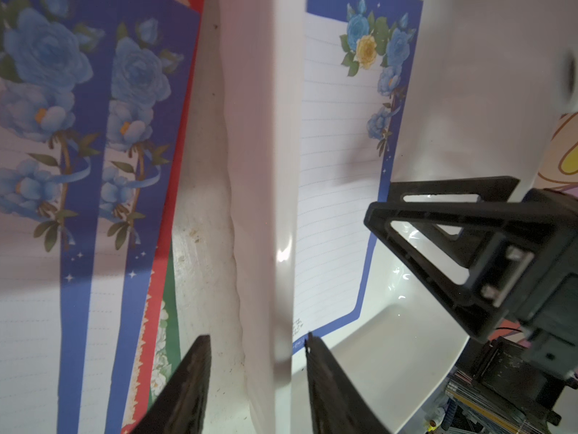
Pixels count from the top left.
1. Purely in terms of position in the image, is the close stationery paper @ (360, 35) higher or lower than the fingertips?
higher
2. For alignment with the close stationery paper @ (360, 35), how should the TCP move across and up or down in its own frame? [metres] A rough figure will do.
right 0.06; up 0.11
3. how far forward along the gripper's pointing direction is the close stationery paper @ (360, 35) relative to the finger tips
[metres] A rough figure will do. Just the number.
0.11
